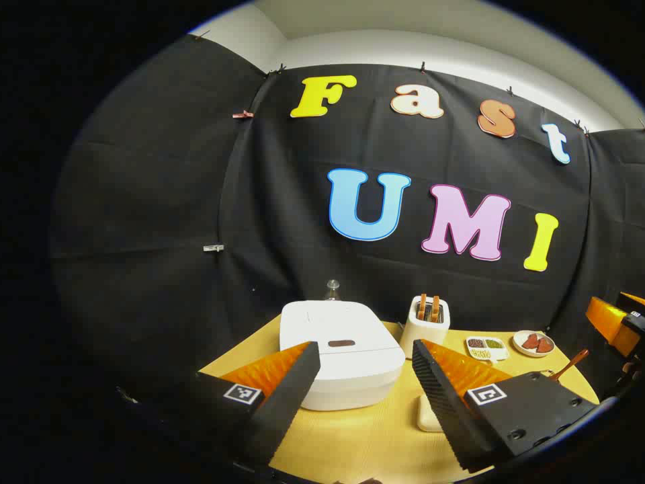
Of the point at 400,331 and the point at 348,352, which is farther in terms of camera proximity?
the point at 400,331

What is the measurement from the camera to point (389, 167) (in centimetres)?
77.1

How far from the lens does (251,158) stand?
924 mm

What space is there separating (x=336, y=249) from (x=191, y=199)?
0.667 meters

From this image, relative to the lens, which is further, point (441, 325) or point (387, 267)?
point (387, 267)

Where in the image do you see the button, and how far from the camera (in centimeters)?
(340,343), 35.9 centimeters

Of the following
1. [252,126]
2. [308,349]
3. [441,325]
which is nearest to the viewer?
[308,349]

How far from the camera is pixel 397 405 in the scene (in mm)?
333

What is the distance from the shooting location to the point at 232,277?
3.190 ft

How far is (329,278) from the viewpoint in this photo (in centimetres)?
87.8

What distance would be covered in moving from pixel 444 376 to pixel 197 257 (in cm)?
98.4

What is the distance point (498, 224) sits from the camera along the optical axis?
2.105 feet

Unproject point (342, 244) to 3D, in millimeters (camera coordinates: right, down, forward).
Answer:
(79, 11, 857)

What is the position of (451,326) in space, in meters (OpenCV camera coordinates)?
(0.543, 0.422, 0.739)

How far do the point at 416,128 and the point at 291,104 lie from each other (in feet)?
2.025

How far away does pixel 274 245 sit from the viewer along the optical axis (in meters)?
0.927

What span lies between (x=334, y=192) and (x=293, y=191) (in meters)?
0.176

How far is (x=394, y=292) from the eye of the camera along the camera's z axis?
0.808 m
